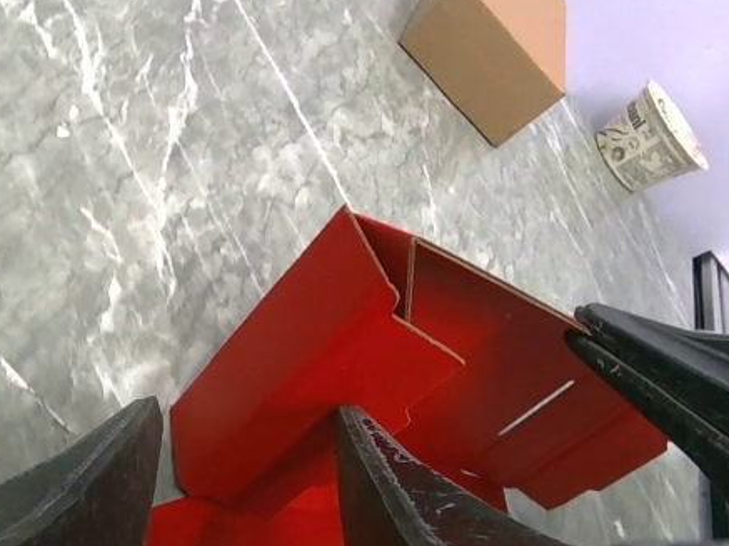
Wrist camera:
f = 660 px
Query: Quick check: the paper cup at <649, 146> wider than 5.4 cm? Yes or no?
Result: Yes.
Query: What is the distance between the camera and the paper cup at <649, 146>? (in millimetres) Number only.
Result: 545
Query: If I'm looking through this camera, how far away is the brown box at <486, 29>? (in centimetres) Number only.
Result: 37.2
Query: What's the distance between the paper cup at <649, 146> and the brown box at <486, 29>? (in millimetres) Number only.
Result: 262
